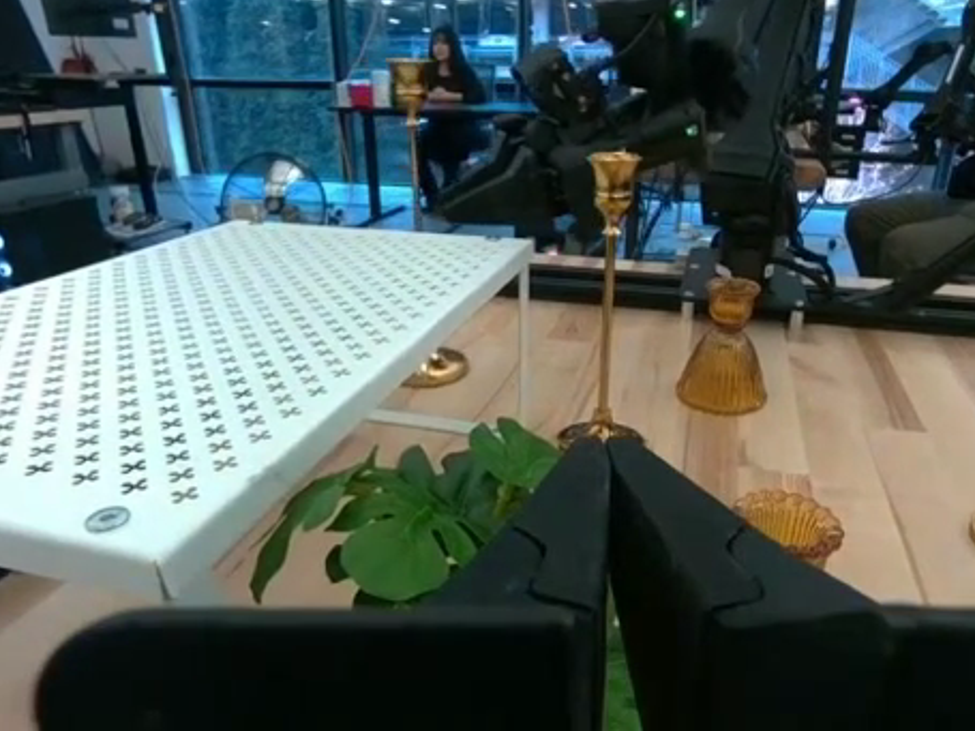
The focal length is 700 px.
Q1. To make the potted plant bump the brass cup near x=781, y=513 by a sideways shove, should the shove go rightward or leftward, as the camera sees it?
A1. Rightward.

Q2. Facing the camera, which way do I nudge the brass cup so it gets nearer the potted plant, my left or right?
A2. Right.

